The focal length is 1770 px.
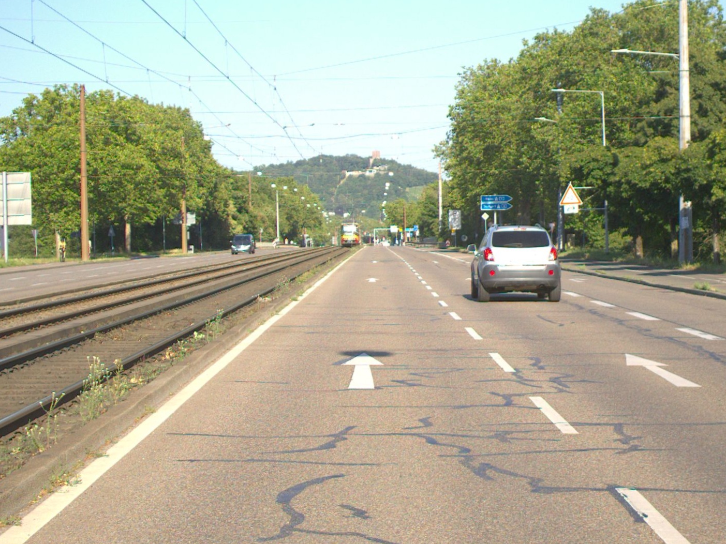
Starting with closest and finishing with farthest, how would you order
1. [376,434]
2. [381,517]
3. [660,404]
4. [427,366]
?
1. [381,517]
2. [376,434]
3. [660,404]
4. [427,366]

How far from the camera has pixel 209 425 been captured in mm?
13861

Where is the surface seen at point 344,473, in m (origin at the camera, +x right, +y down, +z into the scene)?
(-0.12, 1.24, 11.03)

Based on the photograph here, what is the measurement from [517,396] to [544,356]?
5061mm

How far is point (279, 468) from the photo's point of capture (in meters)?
11.3

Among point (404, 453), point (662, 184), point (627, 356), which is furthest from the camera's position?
point (662, 184)

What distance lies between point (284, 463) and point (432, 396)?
15.1ft

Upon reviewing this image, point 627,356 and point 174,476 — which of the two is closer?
point 174,476

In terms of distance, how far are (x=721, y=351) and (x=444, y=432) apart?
9452mm

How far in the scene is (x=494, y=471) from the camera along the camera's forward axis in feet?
36.3

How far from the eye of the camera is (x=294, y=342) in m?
23.7

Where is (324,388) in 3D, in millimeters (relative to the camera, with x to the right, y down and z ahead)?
(-370, 1104, 16931)

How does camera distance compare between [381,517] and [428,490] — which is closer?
[381,517]

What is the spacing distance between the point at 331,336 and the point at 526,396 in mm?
8987

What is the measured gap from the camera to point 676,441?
42.1 feet

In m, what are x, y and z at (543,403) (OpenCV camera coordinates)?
(1.58, 1.15, 15.55)

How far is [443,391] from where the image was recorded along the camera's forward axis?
16.6 m

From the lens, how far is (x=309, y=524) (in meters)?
9.11

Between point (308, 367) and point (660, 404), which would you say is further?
point (308, 367)

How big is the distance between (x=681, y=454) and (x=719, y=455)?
0.26 metres

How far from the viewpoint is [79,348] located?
24.7 meters

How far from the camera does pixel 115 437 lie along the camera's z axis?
1257 cm

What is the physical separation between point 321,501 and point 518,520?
47.4 inches
